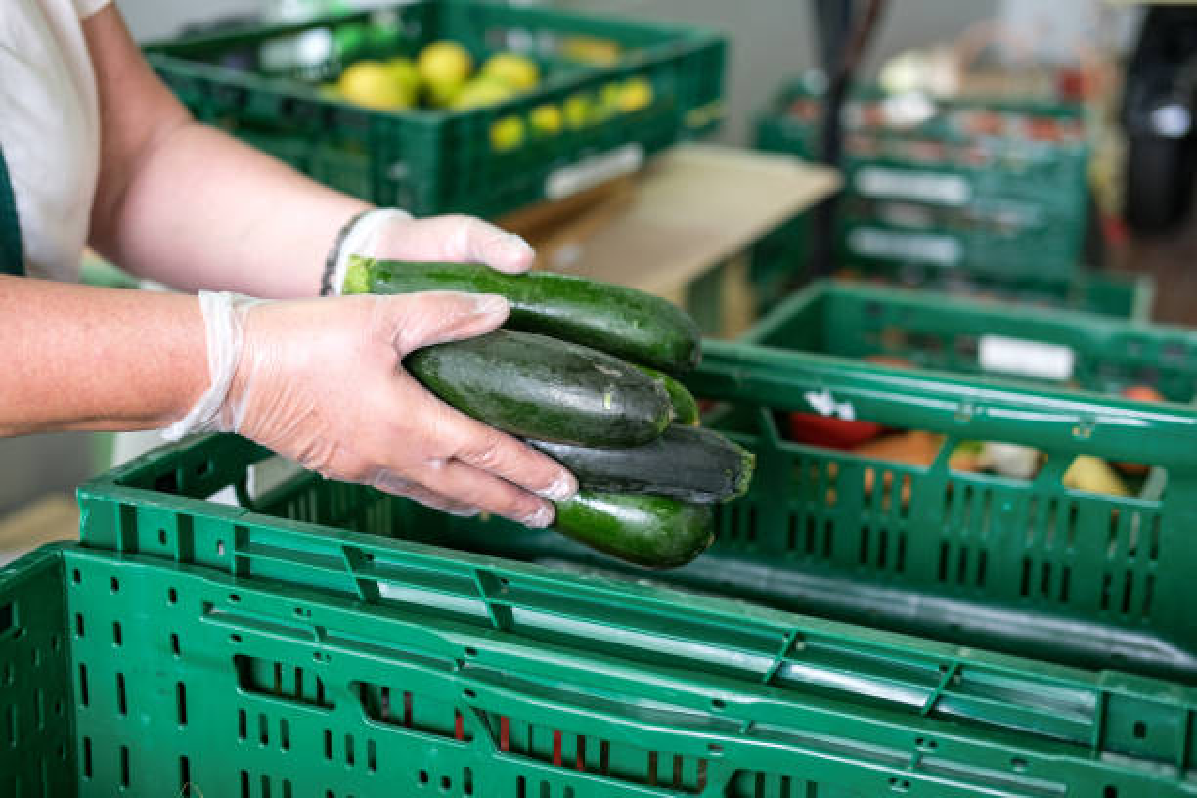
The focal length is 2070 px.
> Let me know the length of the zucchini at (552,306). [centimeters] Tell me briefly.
Physically, the zucchini at (552,306) is about 20.0cm in length.
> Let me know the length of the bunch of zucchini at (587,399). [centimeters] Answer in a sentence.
Physically, the bunch of zucchini at (587,399) is about 24.2cm in length.
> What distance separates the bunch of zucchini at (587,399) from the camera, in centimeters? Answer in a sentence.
The camera is separated from the bunch of zucchini at (587,399) by 107.9cm.
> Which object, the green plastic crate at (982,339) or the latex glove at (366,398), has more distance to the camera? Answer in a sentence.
Given the green plastic crate at (982,339) and the latex glove at (366,398), the farther one from the lens is the green plastic crate.
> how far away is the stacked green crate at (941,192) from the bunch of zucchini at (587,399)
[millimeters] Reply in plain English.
Straight-line distance, the bunch of zucchini at (587,399) to the stacked green crate at (941,192): 1693mm.
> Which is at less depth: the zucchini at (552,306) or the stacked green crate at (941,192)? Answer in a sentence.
The zucchini at (552,306) and the stacked green crate at (941,192) differ in depth, and the closer of them is the zucchini.
